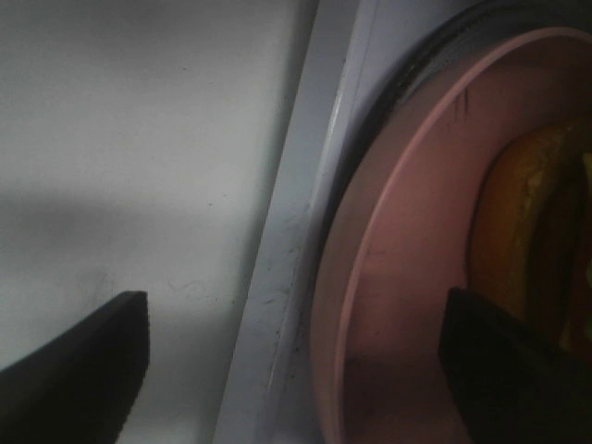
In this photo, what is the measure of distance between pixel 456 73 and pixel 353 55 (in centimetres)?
3.9

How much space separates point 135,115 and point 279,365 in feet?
0.345

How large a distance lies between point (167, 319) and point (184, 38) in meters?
0.112

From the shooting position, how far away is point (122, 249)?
6.90 inches

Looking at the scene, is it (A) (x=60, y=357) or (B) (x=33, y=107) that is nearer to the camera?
(A) (x=60, y=357)

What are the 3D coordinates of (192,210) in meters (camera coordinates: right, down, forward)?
(-0.042, 0.002, 0.189)

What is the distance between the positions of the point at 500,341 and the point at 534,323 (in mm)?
116

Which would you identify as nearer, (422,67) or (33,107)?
(33,107)

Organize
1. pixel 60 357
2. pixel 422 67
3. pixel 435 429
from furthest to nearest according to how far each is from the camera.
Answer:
pixel 435 429
pixel 422 67
pixel 60 357

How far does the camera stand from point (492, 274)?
0.197m

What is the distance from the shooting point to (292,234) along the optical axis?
0.561 ft

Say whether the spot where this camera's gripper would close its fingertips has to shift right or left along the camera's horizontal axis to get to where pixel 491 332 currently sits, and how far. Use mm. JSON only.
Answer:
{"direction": "right", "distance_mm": 40}

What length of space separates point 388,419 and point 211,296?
8.8 centimetres

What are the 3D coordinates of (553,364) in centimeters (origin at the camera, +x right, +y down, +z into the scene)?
(4.5, 2.8, 8.2)

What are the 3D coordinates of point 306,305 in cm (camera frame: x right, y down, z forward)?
(0.4, 3.7, 16.9)

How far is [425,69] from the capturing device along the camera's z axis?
7.05 inches

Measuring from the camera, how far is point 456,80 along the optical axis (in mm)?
141

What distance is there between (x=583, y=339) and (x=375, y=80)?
12.3 cm

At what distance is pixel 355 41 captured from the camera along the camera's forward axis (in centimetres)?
16.8

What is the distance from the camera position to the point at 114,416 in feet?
0.324

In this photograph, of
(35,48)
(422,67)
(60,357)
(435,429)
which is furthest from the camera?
(435,429)

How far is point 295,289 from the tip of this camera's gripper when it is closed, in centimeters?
4.5

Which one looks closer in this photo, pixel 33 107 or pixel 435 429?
pixel 33 107

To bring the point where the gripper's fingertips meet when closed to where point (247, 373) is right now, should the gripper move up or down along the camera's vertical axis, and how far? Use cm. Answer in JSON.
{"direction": "down", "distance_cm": 3.2}

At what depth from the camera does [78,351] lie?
86 millimetres

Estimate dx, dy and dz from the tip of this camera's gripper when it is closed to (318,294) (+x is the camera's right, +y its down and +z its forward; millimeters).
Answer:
(7, -3, 25)

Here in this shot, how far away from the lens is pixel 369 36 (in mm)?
172
